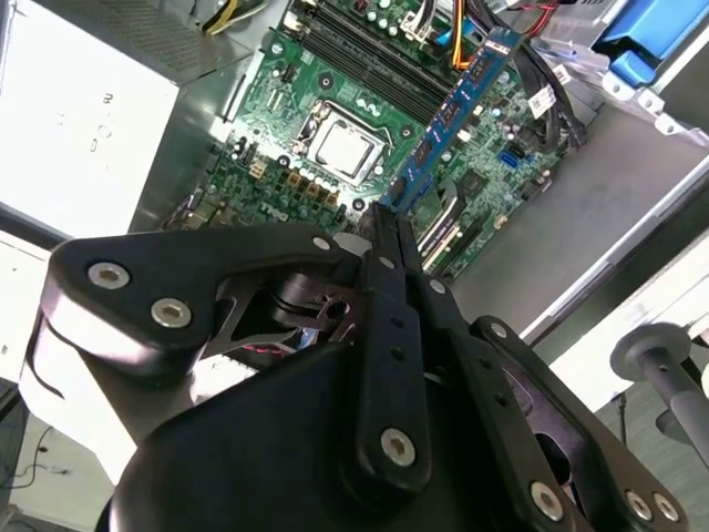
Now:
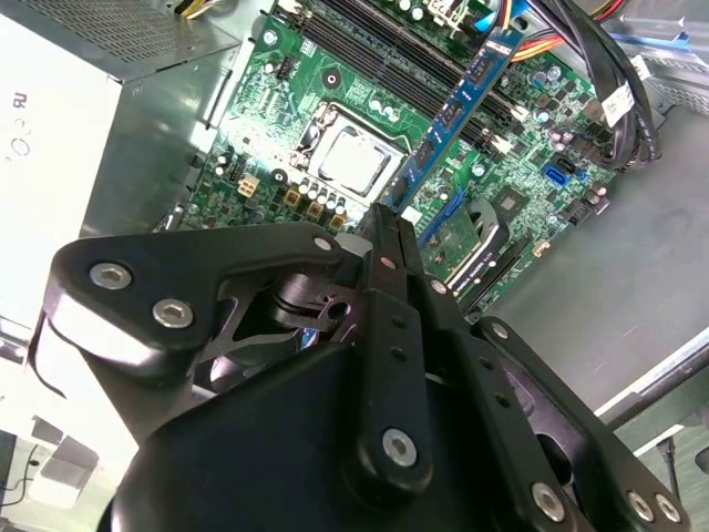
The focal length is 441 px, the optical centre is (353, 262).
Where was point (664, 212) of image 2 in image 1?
[588, 187]
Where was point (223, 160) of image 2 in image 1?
[237, 147]
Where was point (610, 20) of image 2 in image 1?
[536, 38]
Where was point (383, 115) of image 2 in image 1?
[368, 111]
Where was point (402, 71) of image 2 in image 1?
[382, 75]
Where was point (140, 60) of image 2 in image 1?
[186, 69]
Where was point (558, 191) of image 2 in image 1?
[513, 173]
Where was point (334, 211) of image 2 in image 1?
[328, 190]
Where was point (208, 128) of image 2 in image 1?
[225, 121]
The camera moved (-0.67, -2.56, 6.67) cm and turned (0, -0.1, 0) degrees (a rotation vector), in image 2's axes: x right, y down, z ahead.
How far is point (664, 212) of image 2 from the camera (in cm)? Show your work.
Match in image 1: (588, 187)
Lens distortion: small
Corrected for the turn = (588, 187) rotated by (0, 0.1, 0) degrees = (589, 187)
Shift in x = 589 - 664 = -75 px
Pixels from centre = 589 - 353 = 236 px
Depth = (focal length · move right - pixels from centre · move ahead) / shift = (441 · (-0.67) - 236 · 6.67) / (-75) = (-295.47 - 1574.12) / (-75) = -1869.59 / (-75) = 24.9 cm
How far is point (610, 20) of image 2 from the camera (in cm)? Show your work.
Match in image 1: (536, 38)
Lens distortion: small
Corrected for the turn = (536, 38) rotated by (0, 0.1, 0) degrees = (537, 38)
Shift in x = 537 - 610 = -73 px
Pixels from centre = 537 - 353 = 184 px
Depth = (focal length · move right - pixels from centre · move ahead) / shift = (441 · (-0.67) - 184 · 6.67) / (-73) = (-295.47 - 1227.28) / (-73) = -1522.75 / (-73) = 20.9 cm
